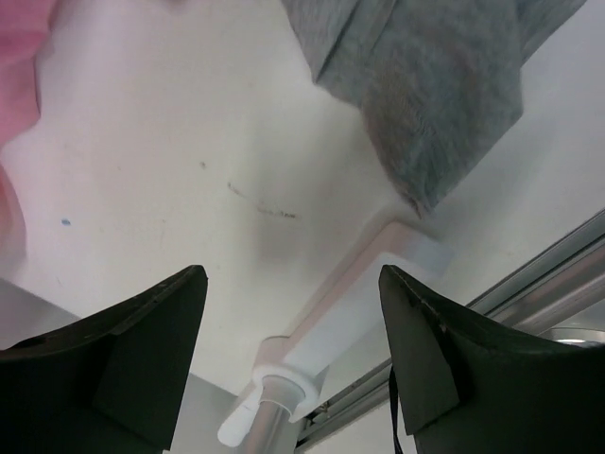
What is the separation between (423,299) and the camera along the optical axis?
0.330 feet

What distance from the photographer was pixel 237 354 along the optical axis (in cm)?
33.0

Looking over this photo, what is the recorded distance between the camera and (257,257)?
9.34 inches

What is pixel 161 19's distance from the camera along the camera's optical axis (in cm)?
15.5

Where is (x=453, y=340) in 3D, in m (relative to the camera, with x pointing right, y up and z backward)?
(0.030, -0.022, -0.075)

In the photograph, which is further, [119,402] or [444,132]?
[444,132]

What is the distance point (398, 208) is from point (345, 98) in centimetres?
6.0

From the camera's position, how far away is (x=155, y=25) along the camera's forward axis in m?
0.16

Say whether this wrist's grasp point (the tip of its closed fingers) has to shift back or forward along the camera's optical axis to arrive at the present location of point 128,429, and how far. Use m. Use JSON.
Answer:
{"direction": "back", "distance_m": 0.064}

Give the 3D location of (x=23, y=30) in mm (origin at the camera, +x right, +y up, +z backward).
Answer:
(-125, 89, -162)

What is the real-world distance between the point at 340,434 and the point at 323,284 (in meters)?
0.20

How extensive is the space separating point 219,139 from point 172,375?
0.384 ft

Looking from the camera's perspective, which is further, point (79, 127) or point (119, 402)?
point (79, 127)

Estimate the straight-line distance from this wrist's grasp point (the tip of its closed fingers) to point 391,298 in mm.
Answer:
43

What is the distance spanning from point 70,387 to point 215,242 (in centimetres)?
17.6

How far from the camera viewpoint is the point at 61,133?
215mm

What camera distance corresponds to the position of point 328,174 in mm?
182

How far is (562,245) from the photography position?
171mm

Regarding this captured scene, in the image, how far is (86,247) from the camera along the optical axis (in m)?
0.29

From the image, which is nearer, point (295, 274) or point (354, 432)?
point (295, 274)

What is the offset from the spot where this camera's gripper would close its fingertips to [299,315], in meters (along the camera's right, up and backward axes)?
(0.002, -0.043, -0.115)

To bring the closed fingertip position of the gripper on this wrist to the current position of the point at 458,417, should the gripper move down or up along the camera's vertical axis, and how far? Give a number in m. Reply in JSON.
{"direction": "down", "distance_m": 0.020}

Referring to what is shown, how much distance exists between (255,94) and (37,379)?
0.455 feet

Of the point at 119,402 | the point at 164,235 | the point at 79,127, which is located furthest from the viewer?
the point at 164,235

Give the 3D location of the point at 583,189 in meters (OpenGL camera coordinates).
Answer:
(0.116, 0.018, -0.152)

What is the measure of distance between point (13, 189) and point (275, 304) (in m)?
0.21

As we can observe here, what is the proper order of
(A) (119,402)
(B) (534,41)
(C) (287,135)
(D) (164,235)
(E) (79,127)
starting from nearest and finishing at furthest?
(A) (119,402) < (B) (534,41) < (C) (287,135) < (E) (79,127) < (D) (164,235)
